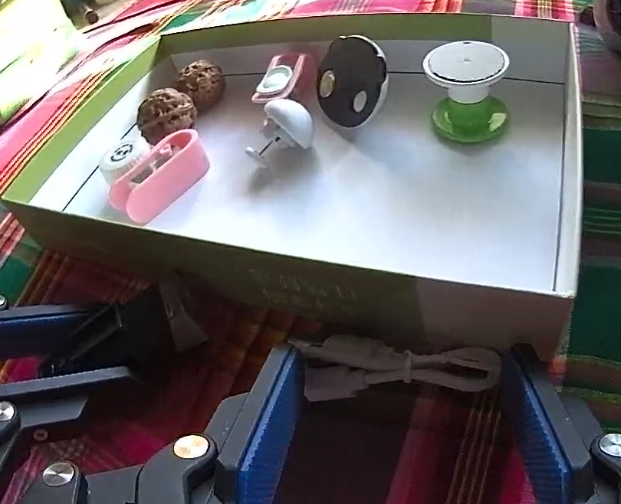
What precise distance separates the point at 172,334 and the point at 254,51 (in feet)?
0.568

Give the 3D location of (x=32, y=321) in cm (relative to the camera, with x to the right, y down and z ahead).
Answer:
(-10.0, 2.5, 14.6)

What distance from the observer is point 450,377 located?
123 mm

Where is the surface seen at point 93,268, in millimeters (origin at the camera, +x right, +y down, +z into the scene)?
(-98, 8, 197)

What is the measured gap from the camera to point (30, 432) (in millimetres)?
113

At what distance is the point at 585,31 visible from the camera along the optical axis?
0.712ft

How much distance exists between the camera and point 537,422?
8.2 cm

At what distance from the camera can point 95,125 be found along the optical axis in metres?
0.240

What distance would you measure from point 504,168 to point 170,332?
0.133m

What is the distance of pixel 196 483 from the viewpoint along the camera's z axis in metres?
0.075

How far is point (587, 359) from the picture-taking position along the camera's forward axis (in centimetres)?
11.5

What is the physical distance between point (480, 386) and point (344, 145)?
0.393 feet

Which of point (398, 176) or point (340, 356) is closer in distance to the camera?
point (340, 356)

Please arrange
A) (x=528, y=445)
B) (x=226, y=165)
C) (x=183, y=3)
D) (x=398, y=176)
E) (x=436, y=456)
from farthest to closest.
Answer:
(x=183, y=3), (x=226, y=165), (x=398, y=176), (x=436, y=456), (x=528, y=445)

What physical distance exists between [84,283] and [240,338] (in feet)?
0.290

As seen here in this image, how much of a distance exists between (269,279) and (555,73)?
0.160m

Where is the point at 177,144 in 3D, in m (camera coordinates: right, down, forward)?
(-0.064, -0.050, 0.215)

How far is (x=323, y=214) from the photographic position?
17.8cm

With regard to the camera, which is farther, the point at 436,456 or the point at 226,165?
the point at 226,165

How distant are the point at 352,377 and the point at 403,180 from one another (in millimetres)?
82

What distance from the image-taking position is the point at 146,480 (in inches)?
2.85

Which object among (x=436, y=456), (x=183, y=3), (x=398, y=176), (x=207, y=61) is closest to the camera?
(x=436, y=456)

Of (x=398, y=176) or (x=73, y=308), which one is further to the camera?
(x=398, y=176)
